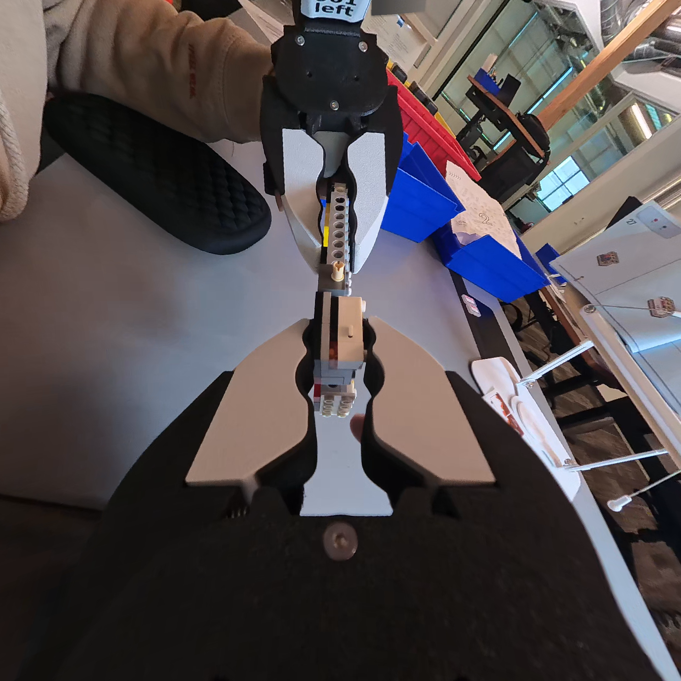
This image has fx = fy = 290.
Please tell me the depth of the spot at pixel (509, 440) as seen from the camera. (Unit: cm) ~7.2 cm
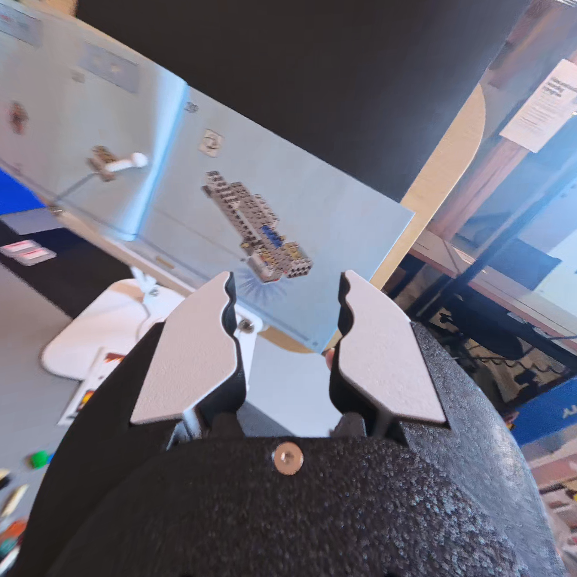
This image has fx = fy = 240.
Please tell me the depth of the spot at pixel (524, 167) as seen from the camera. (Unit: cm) ~271.5 cm
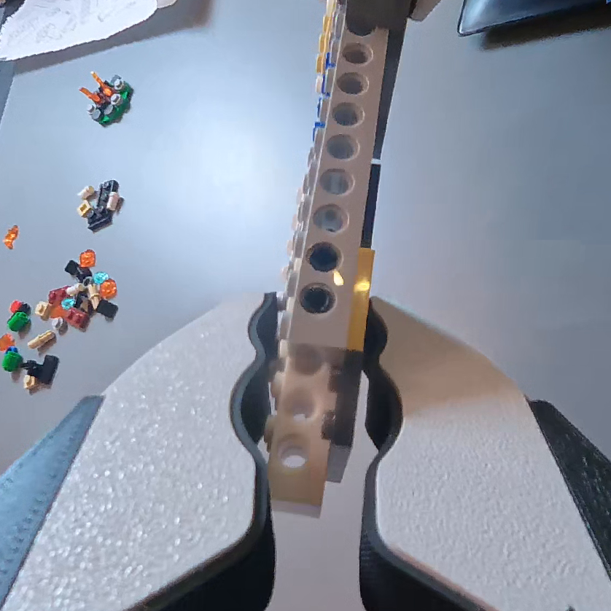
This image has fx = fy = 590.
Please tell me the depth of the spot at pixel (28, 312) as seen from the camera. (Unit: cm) ~36.2 cm
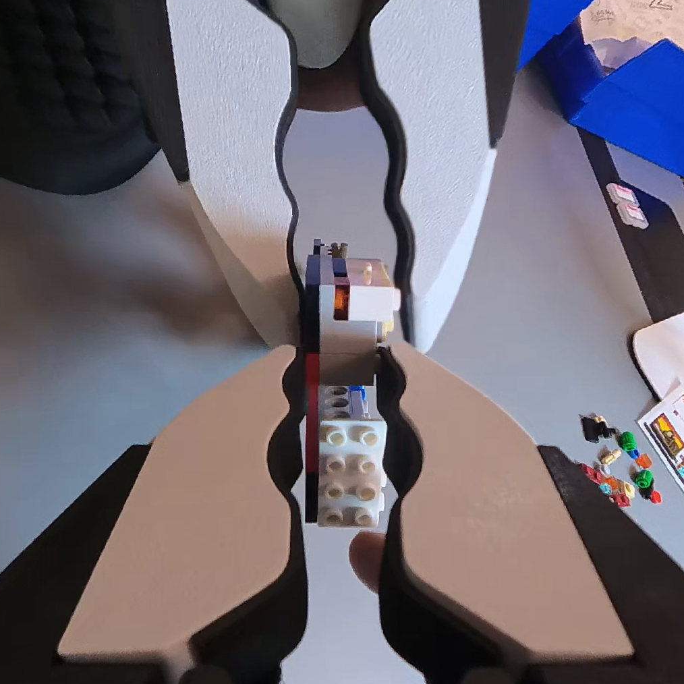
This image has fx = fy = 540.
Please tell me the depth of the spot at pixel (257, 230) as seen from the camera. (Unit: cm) ~13.6 cm
